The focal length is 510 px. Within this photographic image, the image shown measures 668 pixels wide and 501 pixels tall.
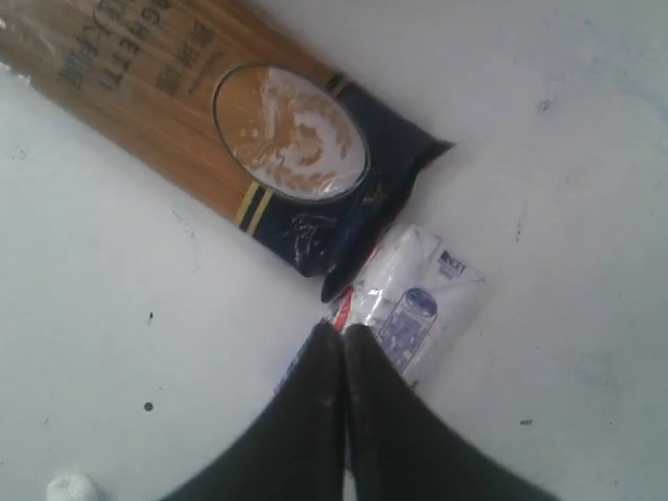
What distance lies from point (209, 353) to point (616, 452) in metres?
0.23

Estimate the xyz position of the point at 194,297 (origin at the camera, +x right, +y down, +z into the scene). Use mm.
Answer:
(-66, 33, 248)

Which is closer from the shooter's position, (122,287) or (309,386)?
(309,386)

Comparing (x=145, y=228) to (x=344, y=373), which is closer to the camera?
(x=344, y=373)

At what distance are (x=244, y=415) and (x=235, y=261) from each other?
76 mm

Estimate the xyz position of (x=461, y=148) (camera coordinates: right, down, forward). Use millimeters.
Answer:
(68, -42, 270)

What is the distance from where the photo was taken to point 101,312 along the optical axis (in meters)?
0.24

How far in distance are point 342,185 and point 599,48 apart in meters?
0.17

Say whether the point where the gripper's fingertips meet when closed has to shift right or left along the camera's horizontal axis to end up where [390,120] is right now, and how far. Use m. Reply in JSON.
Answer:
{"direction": "right", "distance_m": 0.026}

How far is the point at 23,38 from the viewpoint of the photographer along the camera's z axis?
20.9 centimetres

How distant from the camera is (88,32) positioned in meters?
0.21

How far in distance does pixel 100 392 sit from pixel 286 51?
179 mm

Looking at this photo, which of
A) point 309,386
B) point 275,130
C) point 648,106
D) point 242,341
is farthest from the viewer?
point 648,106

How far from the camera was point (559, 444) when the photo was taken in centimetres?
28.2

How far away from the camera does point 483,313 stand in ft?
0.90

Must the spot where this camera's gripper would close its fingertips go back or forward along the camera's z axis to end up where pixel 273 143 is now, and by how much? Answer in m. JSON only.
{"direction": "forward", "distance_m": 0.104}

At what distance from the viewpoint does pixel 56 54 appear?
211 millimetres

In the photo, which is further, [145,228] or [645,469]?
[645,469]

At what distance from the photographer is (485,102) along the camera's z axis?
27.1 centimetres

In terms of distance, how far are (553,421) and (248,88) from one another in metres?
0.23

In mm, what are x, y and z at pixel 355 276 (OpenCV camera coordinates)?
(11, 22, 239)

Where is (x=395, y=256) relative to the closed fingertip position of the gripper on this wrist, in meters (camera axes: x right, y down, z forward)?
(0.026, -0.022, 0.104)

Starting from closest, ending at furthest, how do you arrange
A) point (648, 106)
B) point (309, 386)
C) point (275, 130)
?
point (309, 386) < point (275, 130) < point (648, 106)

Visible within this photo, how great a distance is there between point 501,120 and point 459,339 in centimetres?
11.8

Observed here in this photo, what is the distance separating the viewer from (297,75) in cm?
22.7

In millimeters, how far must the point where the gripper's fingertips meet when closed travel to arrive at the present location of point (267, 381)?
145

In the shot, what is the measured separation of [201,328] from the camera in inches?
9.80
